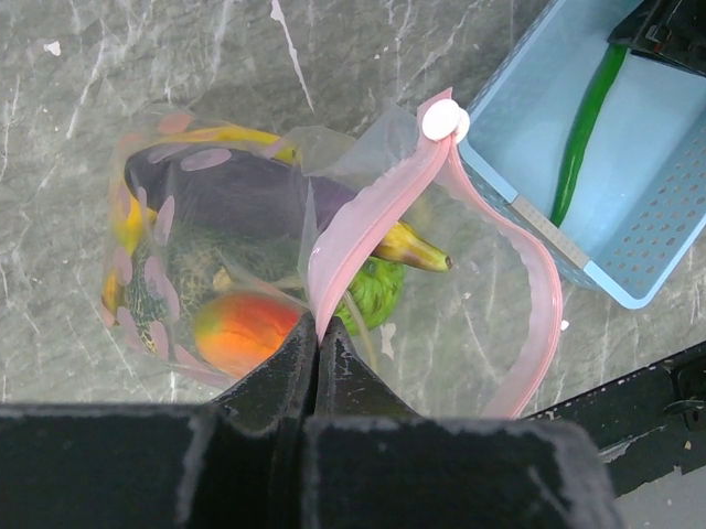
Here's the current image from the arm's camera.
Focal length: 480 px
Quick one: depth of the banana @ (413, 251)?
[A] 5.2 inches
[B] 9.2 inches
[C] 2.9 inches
B
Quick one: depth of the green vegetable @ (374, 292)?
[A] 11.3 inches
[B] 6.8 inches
A
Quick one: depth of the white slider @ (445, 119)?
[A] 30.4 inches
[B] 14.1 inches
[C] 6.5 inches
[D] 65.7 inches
C
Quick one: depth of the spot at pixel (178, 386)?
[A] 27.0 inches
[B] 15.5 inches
B
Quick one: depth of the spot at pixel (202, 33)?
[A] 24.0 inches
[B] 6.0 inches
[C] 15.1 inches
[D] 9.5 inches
C
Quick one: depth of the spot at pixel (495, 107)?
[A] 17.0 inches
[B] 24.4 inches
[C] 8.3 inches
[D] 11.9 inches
A
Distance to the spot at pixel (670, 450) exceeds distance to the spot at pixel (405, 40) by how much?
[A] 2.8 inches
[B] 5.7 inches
A
